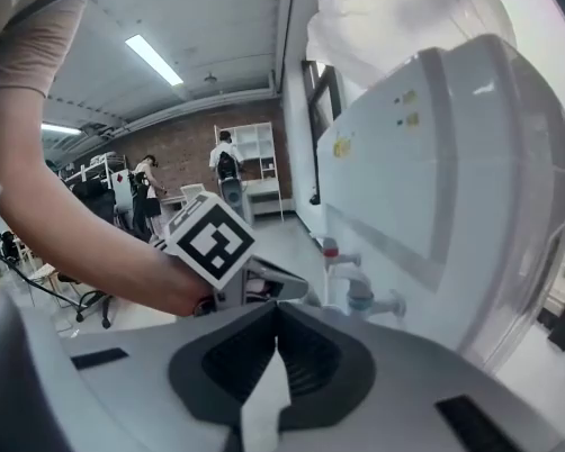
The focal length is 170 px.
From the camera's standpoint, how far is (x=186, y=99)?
273.7 centimetres

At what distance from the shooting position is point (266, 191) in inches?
126.77

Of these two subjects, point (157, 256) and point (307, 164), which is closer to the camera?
point (157, 256)

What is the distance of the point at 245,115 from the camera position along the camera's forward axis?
10.466ft

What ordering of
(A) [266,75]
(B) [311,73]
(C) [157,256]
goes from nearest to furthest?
(C) [157,256] < (B) [311,73] < (A) [266,75]

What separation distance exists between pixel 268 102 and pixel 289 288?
13.205 feet

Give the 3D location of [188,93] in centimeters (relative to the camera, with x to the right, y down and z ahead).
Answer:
(-197.5, -275.4, 270.3)

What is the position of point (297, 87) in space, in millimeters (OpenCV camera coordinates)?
(239, -2128, 2139)

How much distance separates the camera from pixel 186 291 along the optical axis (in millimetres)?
163

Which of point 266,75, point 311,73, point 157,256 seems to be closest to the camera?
point 157,256

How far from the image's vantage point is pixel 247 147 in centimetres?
320.6

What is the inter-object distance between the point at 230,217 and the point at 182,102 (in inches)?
178.13

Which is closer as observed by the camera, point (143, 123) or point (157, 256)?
point (157, 256)

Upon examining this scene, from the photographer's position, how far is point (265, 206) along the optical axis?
12.288ft

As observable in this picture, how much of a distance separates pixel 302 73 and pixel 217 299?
10.261ft

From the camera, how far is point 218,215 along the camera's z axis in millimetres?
151

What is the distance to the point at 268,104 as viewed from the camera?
10.352ft

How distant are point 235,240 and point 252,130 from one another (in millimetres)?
3575

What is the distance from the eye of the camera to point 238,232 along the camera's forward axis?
0.519 ft

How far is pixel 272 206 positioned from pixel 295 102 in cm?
214.8

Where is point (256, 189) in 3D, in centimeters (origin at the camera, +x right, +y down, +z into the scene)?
(-52.1, -72.0, 326.8)

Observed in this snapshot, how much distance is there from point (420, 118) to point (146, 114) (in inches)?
199.62

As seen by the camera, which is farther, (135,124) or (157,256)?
(135,124)
